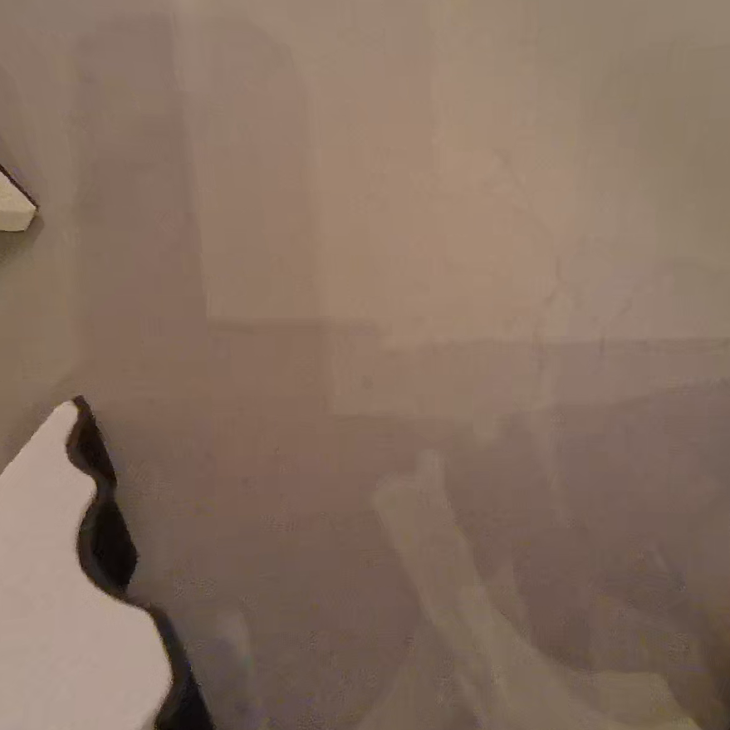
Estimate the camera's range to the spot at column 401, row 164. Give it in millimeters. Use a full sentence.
The spot at column 401, row 164 lies at roughly 157 mm from the camera.

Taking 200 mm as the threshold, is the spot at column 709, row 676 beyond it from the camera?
no

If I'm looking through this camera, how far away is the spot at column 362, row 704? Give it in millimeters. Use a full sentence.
From the lens, the spot at column 362, row 704 is about 125 mm away.

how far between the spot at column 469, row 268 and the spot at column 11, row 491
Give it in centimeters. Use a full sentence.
The spot at column 469, row 268 and the spot at column 11, row 491 sit about 9 cm from each other.

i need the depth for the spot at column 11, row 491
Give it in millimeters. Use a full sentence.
In this image, the depth of the spot at column 11, row 491 is roughly 105 mm.

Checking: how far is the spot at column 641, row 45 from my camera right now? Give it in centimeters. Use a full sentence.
The spot at column 641, row 45 has a depth from the camera of 16 cm.

